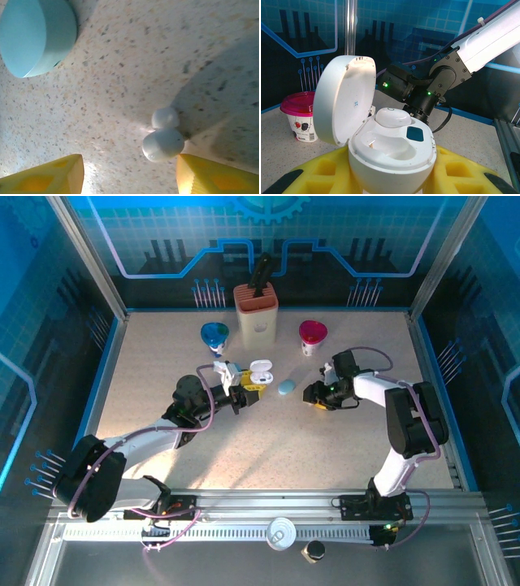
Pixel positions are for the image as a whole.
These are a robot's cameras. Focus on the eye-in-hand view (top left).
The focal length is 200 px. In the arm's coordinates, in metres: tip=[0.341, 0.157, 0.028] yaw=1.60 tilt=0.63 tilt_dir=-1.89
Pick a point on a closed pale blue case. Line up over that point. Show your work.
Closed pale blue case: pixel (36, 32)
Spot straight below the gripper: (148, 147)
Offset right in the picture ≈ -0.051 m
Offset up in the picture ≈ 0.062 m
Picture right, in the arm's axes = (cos(yaw), sin(yaw)) = (cos(1.60), sin(1.60)) = (-0.029, 1.000)
Picture up, in the arm's axes = (-sin(yaw), cos(yaw)) = (-1.000, -0.029)
Move = offset right · picture right + offset up · picture up = -0.051 · (-0.029, 1.000) + 0.062 · (-1.000, -0.029) = (-0.061, -0.053) m
Target = tip + move = (0.341, 0.157) + (-0.061, -0.053) = (0.280, 0.104) m
Length of the move = √((-0.061)² + (-0.053)²) = 0.081 m
Lined up before the move (within 0.02 m)? 0.081 ≥ 0.02, so no
